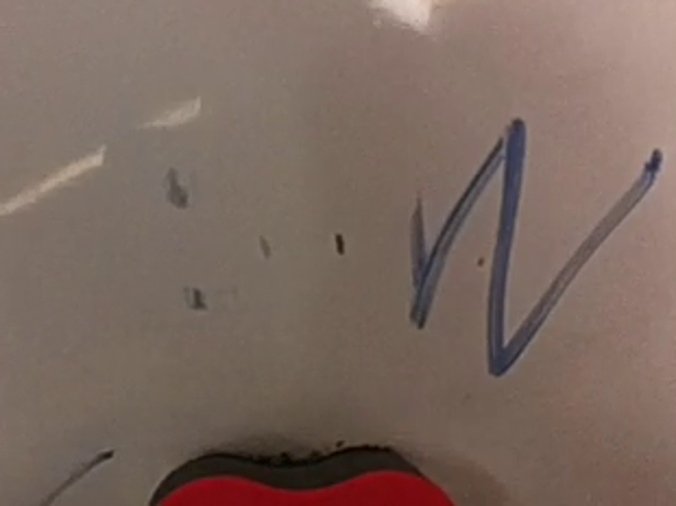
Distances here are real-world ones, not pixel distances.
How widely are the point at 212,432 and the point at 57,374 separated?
2.2 cm

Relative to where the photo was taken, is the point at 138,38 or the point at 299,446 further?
the point at 299,446

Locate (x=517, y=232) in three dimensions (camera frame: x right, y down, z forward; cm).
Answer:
(2.2, -0.3, 8.9)

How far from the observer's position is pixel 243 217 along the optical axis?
0.086m

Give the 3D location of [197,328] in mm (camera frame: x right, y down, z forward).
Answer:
(-18, 9, 92)

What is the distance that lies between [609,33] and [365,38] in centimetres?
2.8

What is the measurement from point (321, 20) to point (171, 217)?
28mm

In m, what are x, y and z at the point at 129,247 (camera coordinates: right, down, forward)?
(-0.025, -0.001, 0.087)

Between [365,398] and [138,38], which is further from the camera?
[365,398]

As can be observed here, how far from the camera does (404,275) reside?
0.090m

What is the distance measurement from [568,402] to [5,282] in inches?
3.05

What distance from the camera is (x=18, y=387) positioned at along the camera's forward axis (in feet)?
0.308

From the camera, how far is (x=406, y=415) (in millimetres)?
99

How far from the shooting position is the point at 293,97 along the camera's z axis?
81mm

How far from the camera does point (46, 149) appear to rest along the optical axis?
3.18 inches

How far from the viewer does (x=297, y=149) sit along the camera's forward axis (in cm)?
8.3

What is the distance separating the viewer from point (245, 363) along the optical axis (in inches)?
3.71

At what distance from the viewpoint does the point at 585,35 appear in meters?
0.079

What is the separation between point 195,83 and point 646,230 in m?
0.058
